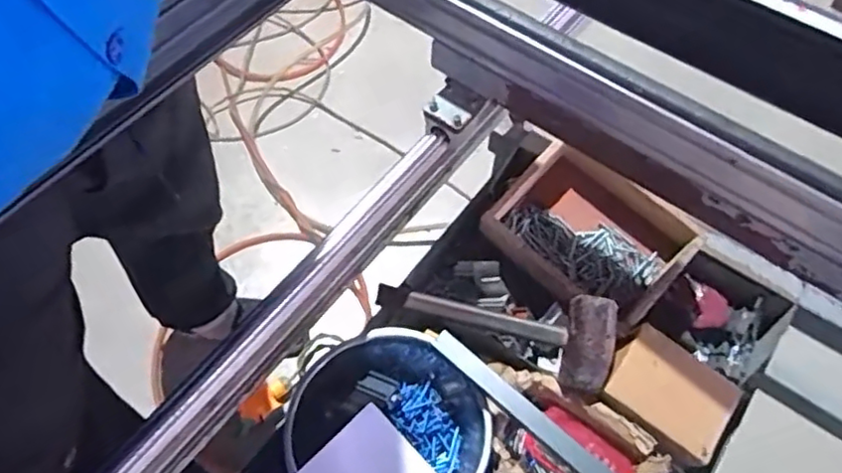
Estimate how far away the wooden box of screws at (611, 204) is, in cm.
78.2
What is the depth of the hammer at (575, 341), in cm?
72.8
